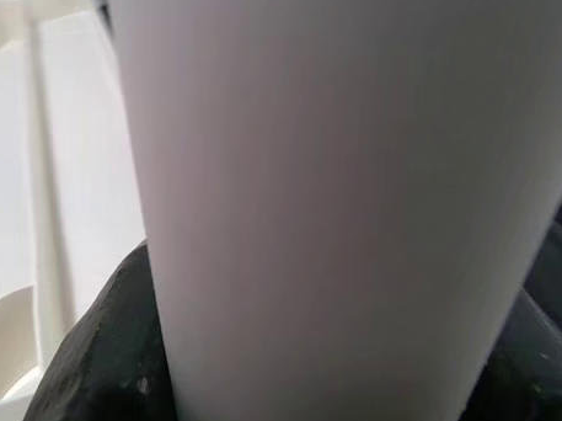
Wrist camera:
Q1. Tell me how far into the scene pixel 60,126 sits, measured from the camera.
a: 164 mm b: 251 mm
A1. b: 251 mm

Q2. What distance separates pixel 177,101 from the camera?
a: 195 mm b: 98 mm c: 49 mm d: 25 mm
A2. c: 49 mm

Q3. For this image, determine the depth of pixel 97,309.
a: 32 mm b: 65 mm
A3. b: 65 mm

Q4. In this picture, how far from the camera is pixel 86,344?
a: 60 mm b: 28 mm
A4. a: 60 mm

